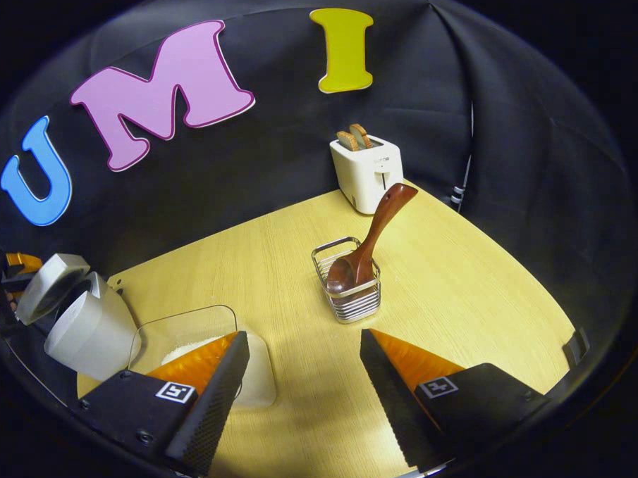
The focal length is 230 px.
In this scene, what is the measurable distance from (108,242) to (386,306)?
2.477ft

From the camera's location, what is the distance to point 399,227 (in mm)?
477

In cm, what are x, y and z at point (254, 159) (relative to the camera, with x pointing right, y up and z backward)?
(-15.4, 22.1, -50.7)

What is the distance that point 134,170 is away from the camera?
36.1 centimetres

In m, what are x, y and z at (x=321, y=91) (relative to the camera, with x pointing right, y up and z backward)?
(0.017, 0.401, -0.438)

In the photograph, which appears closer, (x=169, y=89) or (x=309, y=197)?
(x=169, y=89)

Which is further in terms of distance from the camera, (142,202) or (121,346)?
(142,202)

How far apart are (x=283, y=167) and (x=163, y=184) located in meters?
0.311

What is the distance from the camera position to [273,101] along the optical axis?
1.345 feet

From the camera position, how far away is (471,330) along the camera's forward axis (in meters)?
0.256

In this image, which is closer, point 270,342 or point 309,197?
point 270,342

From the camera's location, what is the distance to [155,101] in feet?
0.893

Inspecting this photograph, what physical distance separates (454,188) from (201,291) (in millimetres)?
869

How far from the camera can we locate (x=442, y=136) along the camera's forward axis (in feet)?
1.894

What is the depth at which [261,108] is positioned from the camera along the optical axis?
16.18 inches

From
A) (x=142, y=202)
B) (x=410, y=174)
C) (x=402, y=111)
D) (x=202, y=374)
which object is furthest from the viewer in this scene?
(x=410, y=174)

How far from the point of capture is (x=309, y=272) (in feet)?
1.438

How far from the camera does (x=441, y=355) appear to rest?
0.244m

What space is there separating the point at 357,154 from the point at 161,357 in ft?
1.967

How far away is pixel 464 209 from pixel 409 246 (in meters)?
0.469

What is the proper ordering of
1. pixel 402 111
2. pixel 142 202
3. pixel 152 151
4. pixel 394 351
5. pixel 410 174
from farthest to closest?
pixel 410 174 > pixel 402 111 > pixel 142 202 > pixel 152 151 > pixel 394 351

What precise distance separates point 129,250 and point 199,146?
0.444 metres

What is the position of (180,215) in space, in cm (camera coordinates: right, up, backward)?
(-37.1, 7.3, -52.8)
